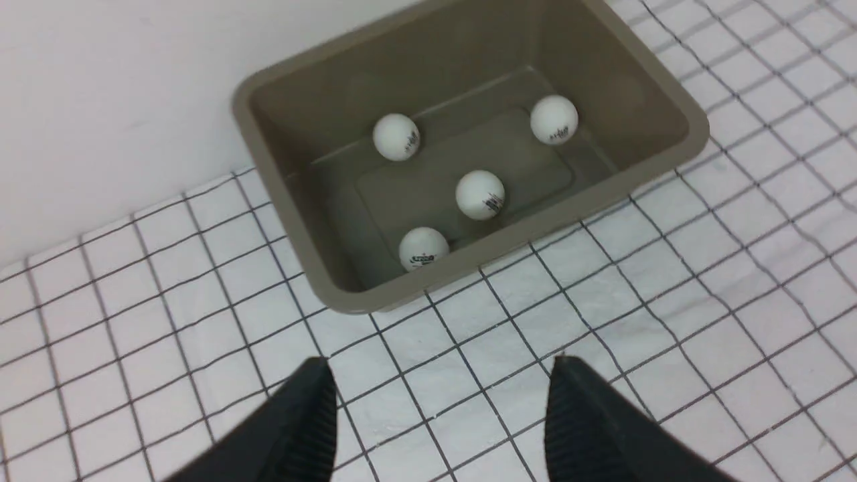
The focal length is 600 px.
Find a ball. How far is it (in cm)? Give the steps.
Position in the image: (554, 118)
Endpoints: (537, 137), (571, 102)
Apparent span = sqrt((571 - 537)^2 + (137 - 102)^2) = 49 px
Physical span ≈ 4.2 cm
Distance from the camera = focal length * physical span / apparent span = 600 * 4.2 / 49 = 51.4 cm
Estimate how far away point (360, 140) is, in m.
0.575
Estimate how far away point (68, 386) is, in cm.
47.9
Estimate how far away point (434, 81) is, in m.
0.552
